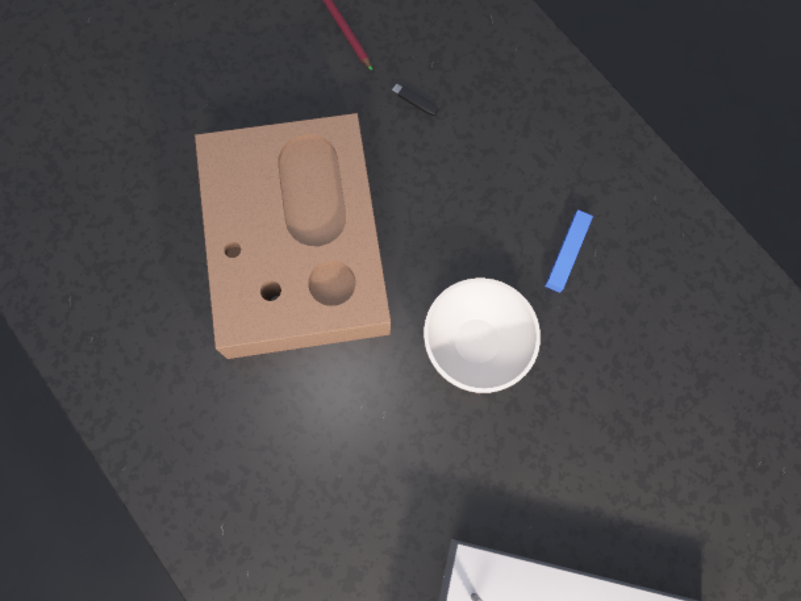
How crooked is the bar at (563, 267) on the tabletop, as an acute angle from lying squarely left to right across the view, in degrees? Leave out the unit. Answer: 66
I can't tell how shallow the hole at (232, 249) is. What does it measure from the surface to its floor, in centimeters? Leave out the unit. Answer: 1.4
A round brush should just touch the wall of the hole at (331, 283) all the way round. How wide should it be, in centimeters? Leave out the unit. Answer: 3.8
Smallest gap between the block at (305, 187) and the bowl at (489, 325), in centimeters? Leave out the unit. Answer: 2.8
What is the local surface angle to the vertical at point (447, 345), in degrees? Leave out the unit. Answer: 60
